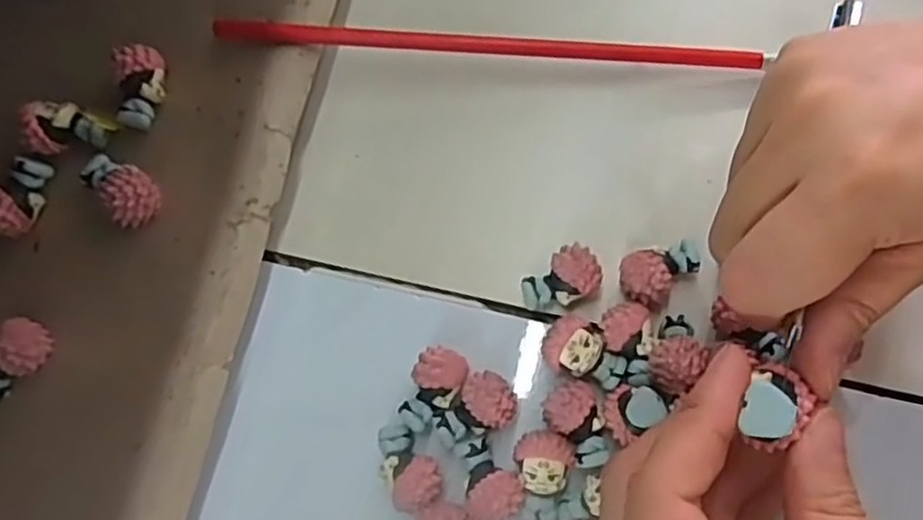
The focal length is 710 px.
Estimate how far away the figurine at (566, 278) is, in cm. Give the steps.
Opposite edges: (523, 300), (599, 264)
Real size ≈ 3.0 cm
Size in the image = √((599 − 523)² + (300 − 264)²) = 84 px
Depth = focal length × real size ÷ size in the image = 710 × 3.0 ÷ 84 = 25.4 cm
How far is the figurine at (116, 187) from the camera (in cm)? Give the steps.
Opposite edges: (91, 158), (152, 219)
Real size ≈ 3.1 cm
Size in the image = √((152 − 91)² + (219 − 158)²) = 86 px
Depth = focal length × real size ÷ size in the image = 710 × 3.1 ÷ 86 = 25.6 cm
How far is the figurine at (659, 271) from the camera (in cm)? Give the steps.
Opposite edges: (618, 268), (700, 268)
Real size ≈ 2.9 cm
Size in the image = 700 − 618 = 82 px
Depth = focal length × real size ÷ size in the image = 710 × 2.9 ÷ 82 = 25.1 cm
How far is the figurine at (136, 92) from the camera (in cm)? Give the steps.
Opposite edges: (138, 43), (142, 131)
Real size ≈ 3.2 cm
Size in the image = √((142 − 138)² + (131 − 43)²) = 88 px
Depth = focal length × real size ÷ size in the image = 710 × 3.2 ÷ 88 = 25.8 cm
